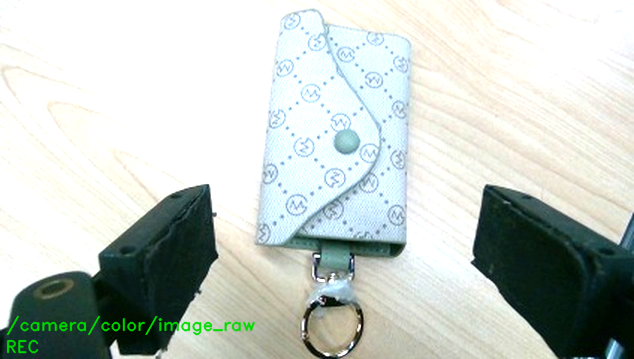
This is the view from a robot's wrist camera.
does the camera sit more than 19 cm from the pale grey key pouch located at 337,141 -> no
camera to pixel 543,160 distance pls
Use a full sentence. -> From the viewpoint of this photo, pixel 543,160 is 16.8 cm away.
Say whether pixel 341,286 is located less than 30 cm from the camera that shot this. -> yes
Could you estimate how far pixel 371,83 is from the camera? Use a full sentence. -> Relative to the camera, pixel 371,83 sits at a depth of 14.6 cm.
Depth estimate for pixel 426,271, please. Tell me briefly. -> From the lens, pixel 426,271 is about 15.1 cm away.
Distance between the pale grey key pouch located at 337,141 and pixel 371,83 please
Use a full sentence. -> The distance of the pale grey key pouch located at 337,141 from pixel 371,83 is about 3.5 cm.
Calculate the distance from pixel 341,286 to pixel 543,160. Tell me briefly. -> As the crow flies, pixel 341,286 to pixel 543,160 is 12.5 cm.
